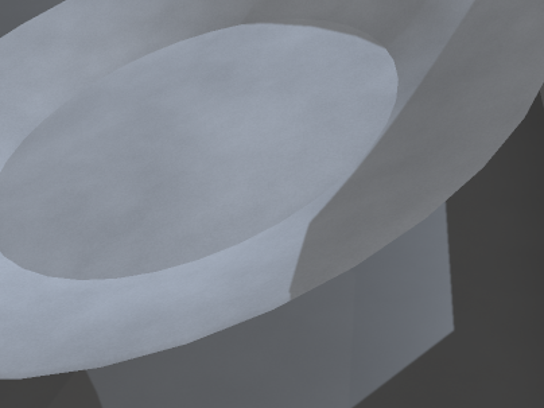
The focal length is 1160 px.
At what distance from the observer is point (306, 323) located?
42.6cm

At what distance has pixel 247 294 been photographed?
30.8cm

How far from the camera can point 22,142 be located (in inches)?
17.83

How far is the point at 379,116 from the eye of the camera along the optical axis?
38.2 cm

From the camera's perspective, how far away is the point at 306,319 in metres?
0.428
